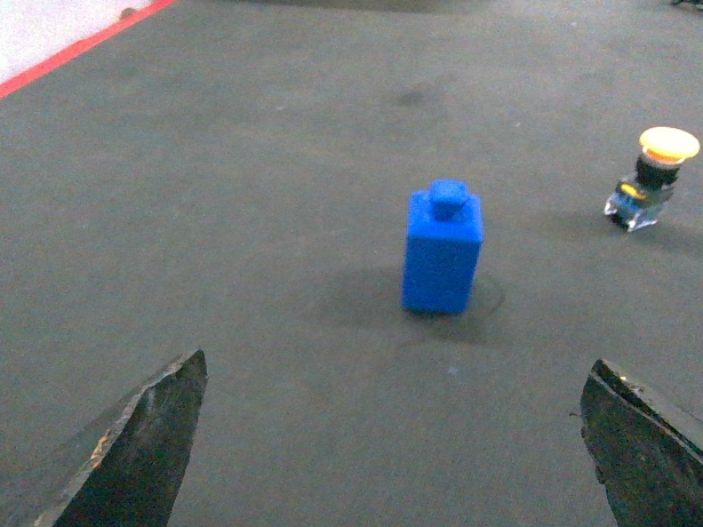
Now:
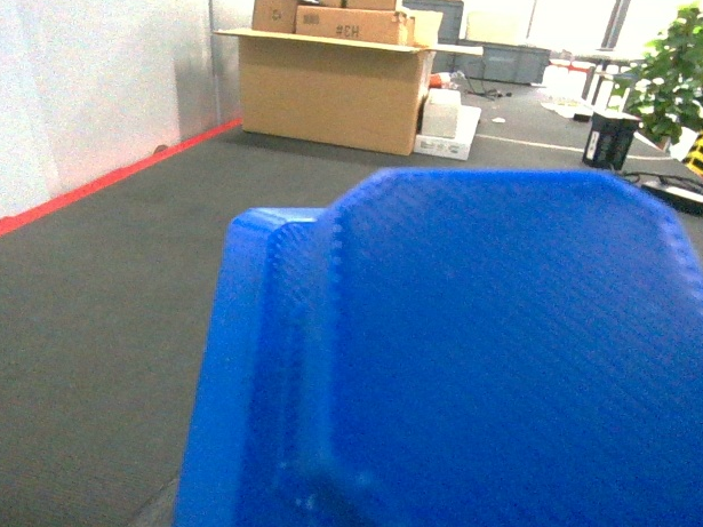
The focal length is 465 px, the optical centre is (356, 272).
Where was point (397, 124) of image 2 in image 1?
out of view
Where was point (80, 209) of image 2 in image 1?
[36, 91]
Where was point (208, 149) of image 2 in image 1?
[185, 8]
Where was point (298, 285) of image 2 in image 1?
moved
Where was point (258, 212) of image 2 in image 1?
moved
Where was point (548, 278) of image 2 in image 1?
moved
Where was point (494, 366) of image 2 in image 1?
moved
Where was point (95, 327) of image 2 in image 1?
[65, 231]
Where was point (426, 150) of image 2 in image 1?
out of view
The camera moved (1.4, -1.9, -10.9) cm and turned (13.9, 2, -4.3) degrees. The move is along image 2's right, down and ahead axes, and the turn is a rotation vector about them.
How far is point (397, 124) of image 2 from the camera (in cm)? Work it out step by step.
Match in image 1: out of view, so can't triangulate
Depth by eye ≈ 113.2 cm
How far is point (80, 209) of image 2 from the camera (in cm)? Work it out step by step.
Match in image 1: (36, 91)
Lens distortion: small
With the camera's turn undone = (36, 91) rotated by (-13.9, -2, 4.3) degrees = (44, 187)
Shift in x = 44 - 80 = -36 px
Pixels from centre = 44 - 356 = -312 px
Depth = (focal length × move right - pixels from centre × move ahead) / shift = (465 × 1.4 - (-312) × (-10.9)) / (-36) = (651 - 3400.8) / (-36) = -2749.8 / (-36) = 76.4 cm
